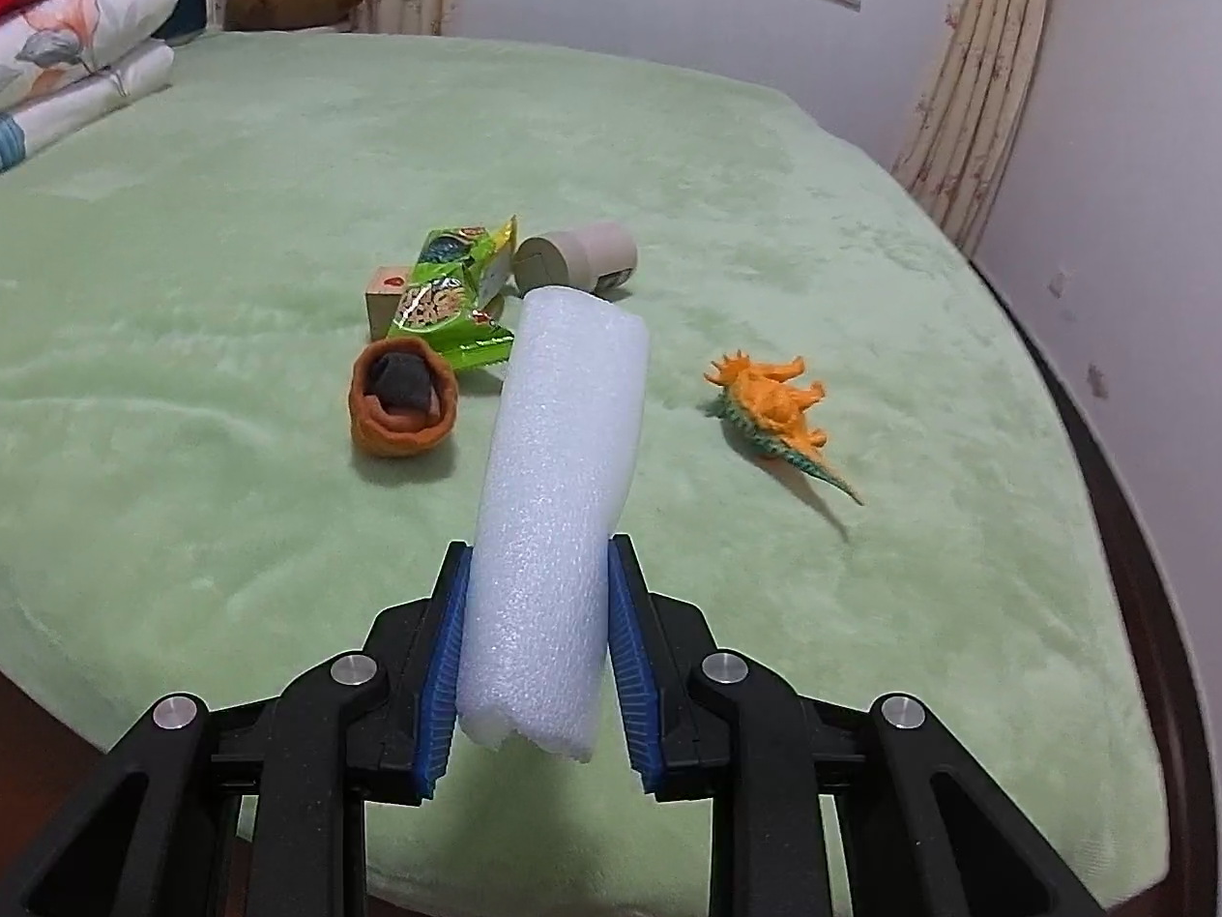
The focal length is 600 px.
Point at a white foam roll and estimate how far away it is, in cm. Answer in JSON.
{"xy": [558, 502], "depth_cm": 12.0}
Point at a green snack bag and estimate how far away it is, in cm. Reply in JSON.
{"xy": [453, 299], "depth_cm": 30.7}
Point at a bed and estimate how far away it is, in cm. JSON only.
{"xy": [152, 386], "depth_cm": 28.0}
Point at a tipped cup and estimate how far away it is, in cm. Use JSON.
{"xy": [574, 257], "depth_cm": 35.7}
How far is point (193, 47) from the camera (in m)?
1.374
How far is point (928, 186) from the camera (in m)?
1.847
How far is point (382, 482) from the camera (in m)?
0.252
